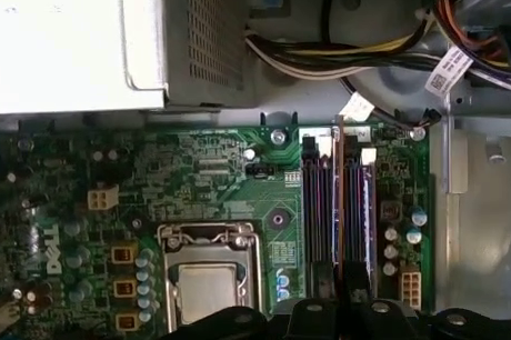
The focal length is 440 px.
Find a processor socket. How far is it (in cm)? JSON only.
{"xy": [212, 259], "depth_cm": 22.9}
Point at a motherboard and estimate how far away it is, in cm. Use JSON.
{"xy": [107, 238], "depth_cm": 23.2}
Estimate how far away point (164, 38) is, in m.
0.084
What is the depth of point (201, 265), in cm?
22.9
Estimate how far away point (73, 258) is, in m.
0.231
